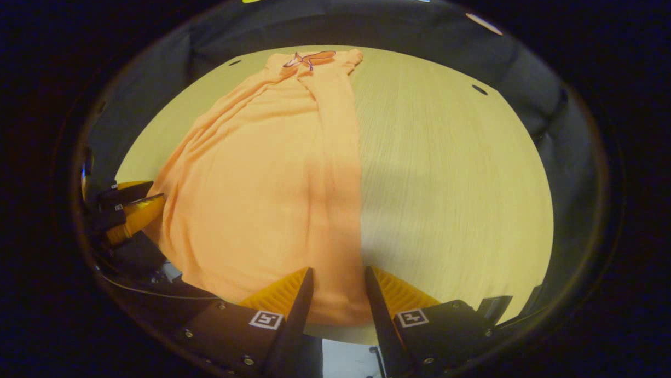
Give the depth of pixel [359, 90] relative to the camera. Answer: ~259 millimeters
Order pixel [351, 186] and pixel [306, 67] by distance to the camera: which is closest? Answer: Pixel [351, 186]
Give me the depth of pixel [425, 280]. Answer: ~132 millimeters
